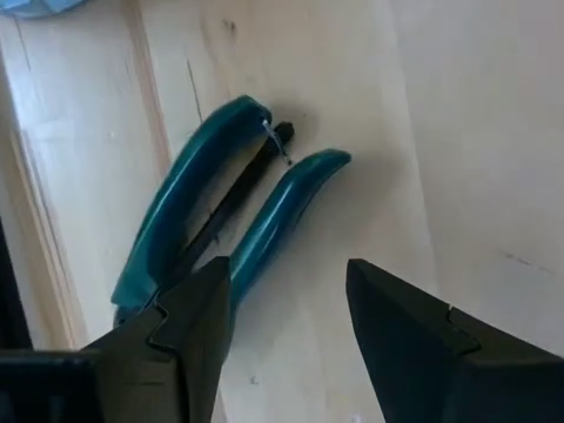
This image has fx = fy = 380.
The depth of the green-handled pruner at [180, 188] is 137 millimetres.
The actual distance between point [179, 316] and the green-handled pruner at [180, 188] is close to 75 millimetres.
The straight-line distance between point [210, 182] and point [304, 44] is 60 millimetres.
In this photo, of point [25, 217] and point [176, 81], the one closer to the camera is point [176, 81].
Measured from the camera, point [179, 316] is 70 millimetres away.
